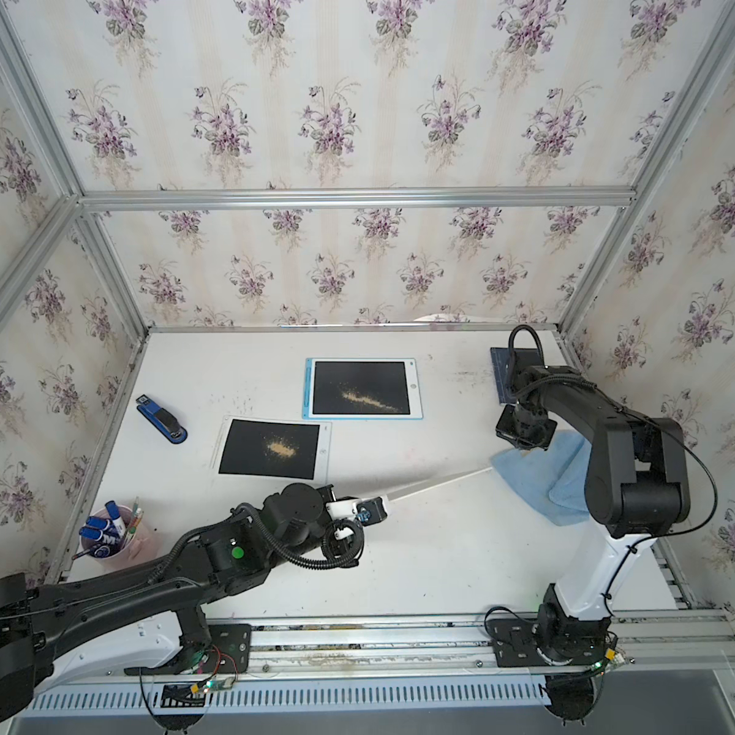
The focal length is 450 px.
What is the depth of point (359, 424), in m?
1.037
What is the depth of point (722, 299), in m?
0.799
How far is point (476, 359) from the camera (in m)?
1.173
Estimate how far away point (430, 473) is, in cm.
96.5
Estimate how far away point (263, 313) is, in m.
1.237
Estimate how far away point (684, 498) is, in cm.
51.5
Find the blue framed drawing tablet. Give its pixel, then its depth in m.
(365, 388), 1.106 m
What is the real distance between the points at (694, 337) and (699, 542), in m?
0.387
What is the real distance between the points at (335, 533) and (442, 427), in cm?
47.1
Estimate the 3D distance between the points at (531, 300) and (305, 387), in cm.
67.1
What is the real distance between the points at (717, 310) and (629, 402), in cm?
29.7
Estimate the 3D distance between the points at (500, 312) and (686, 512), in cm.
82.3
